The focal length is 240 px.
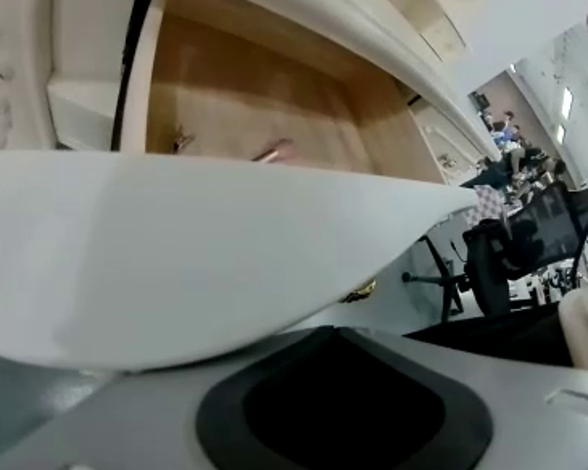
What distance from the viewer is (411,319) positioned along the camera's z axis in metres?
1.177

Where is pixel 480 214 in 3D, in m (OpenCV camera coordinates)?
(2.216, -0.205, 2.386)

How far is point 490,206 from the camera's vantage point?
235.1cm

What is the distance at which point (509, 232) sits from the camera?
3.210 ft

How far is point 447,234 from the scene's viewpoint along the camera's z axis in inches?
68.98

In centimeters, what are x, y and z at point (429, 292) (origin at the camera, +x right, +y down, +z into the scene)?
(81.0, 36.6, 133.2)

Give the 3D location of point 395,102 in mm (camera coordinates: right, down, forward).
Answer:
(135, -183, 285)

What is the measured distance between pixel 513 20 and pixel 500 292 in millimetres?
1287

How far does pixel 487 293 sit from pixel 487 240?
311mm

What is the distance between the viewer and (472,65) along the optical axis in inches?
26.39

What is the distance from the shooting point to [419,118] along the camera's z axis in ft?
0.976

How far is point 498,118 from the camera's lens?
4.233 metres

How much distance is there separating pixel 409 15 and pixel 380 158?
1.563 feet

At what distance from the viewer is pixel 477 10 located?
414 mm

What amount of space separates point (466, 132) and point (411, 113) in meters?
0.156

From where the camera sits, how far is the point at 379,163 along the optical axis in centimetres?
30.9
